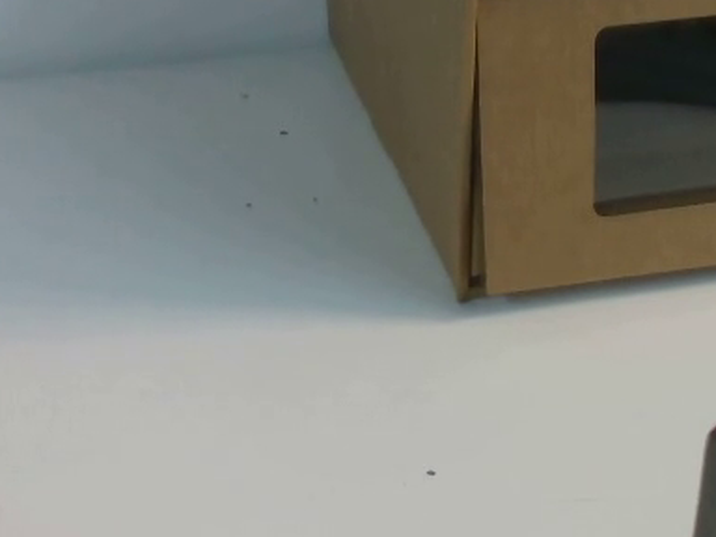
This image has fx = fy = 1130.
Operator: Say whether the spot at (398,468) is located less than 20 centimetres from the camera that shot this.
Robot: nope
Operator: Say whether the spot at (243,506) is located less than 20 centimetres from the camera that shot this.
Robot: nope
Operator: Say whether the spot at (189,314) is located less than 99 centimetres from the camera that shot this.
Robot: yep
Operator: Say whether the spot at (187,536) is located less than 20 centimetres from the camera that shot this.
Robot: nope
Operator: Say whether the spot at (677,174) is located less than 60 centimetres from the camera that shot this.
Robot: yep
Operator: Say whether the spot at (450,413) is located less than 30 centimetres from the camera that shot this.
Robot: nope
